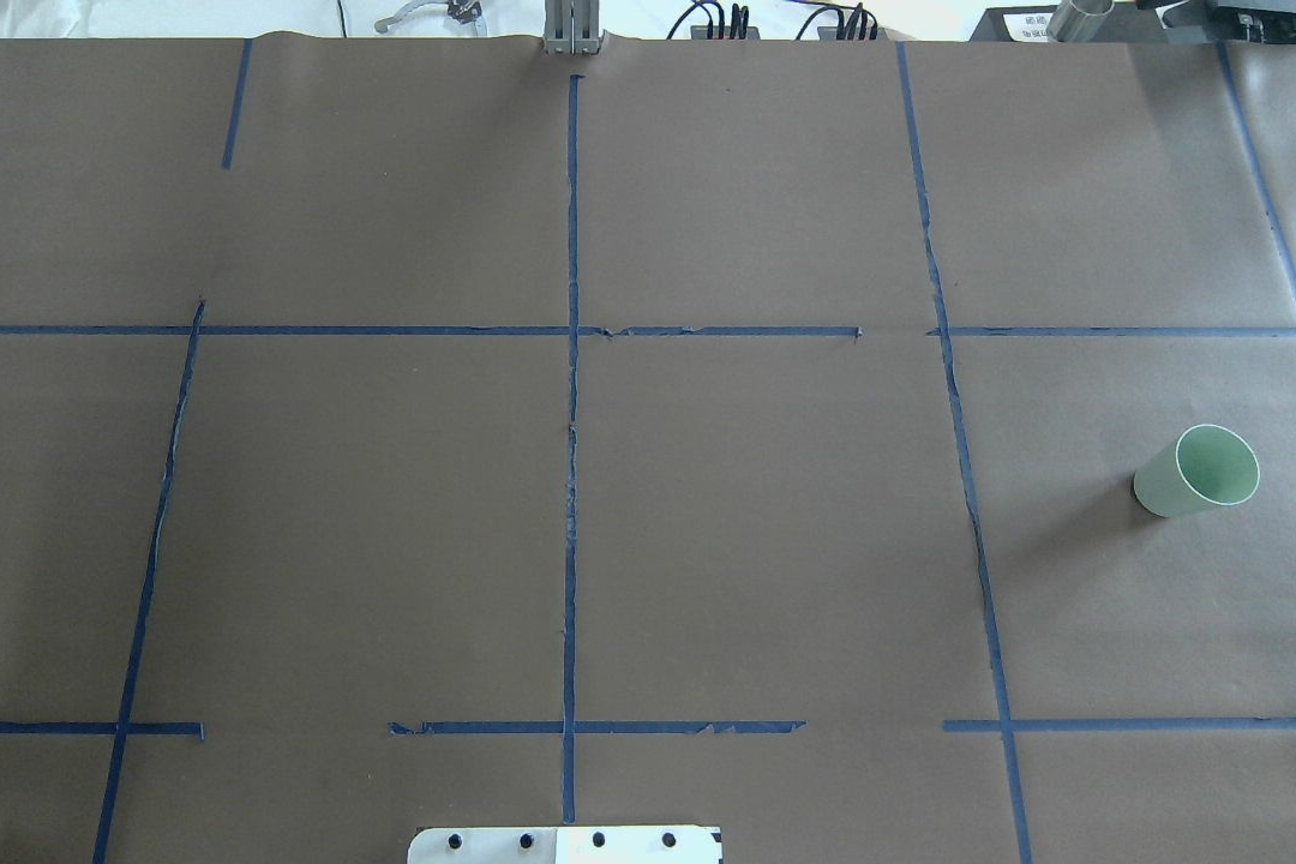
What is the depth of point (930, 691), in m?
0.769
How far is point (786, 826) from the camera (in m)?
0.732
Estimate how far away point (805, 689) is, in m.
0.769
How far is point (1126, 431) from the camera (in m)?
0.861
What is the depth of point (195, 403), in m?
0.861
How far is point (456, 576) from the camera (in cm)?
80.7
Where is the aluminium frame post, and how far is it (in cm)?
(571, 25), 98.6 cm
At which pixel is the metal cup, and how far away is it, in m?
(1068, 22), 1.077 m
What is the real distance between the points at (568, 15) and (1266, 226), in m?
0.828
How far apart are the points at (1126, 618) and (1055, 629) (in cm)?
6.9
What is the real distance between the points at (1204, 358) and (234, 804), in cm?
105.9
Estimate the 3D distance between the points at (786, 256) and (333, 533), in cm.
56.7
